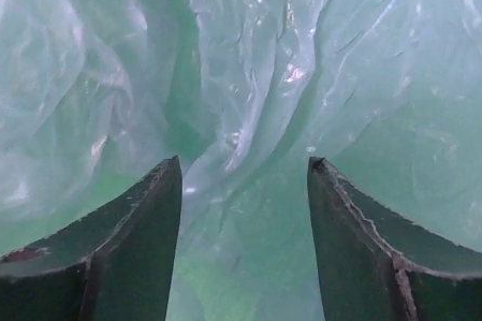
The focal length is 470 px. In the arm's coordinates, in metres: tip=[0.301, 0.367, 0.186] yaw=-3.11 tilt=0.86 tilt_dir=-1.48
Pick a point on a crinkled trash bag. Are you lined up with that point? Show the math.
Crinkled trash bag: pixel (420, 18)
Where the gripper would land if lowered vertically: (247, 161)
Gap right in the image ≈ 0.065 m
Gap up in the image ≈ 0.053 m
Image right, in the arm's axes = (cos(yaw), sin(yaw)) = (cos(-3.11), sin(-3.11)) = (-1.000, -0.032)
Image up, in the arm's axes = (-sin(yaw), cos(yaw)) = (0.032, -1.000)
Move = gap right * image right + gap up * image up = 0.065 * (-1.000, -0.032) + 0.053 * (0.032, -1.000) = (-0.063, -0.055) m
Target = tip + move = (0.301, 0.367) + (-0.063, -0.055) = (0.238, 0.312) m
Distance to move = sqrt((-0.063)^2 + (-0.055)^2) = 0.084 m
Lined up (within 0.02 m)? 0.084 >= 0.02, so no
